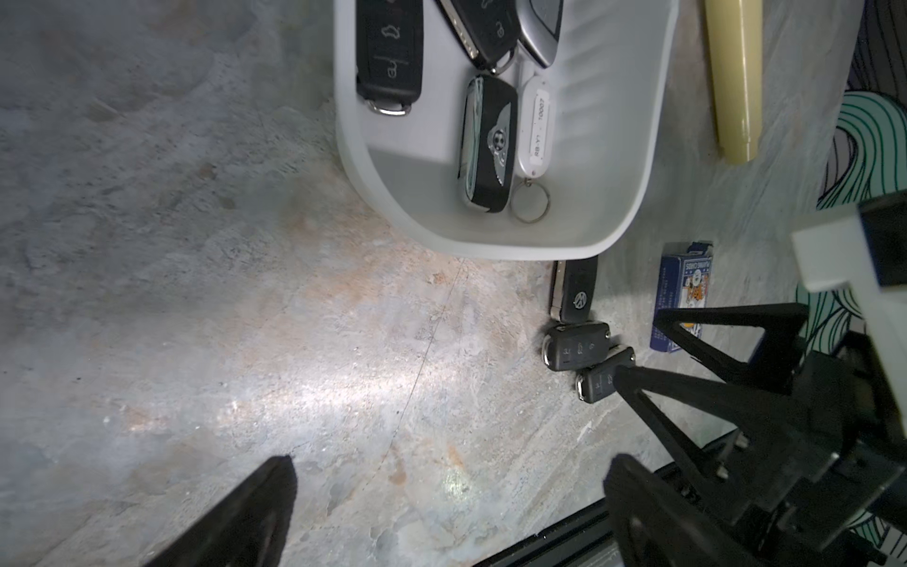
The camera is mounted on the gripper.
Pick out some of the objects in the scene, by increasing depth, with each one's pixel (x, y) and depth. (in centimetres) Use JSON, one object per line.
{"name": "black car key", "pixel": [389, 47], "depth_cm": 14.1}
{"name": "black car key", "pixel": [487, 30], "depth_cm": 16.2}
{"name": "black car key", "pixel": [488, 151], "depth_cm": 17.3}
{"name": "white plastic tray", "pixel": [608, 74], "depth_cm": 17.9}
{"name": "black car key", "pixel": [574, 281], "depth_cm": 23.2}
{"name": "black car key", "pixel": [571, 347], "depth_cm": 24.0}
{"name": "yellow plastic tube", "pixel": [735, 27], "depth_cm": 26.1}

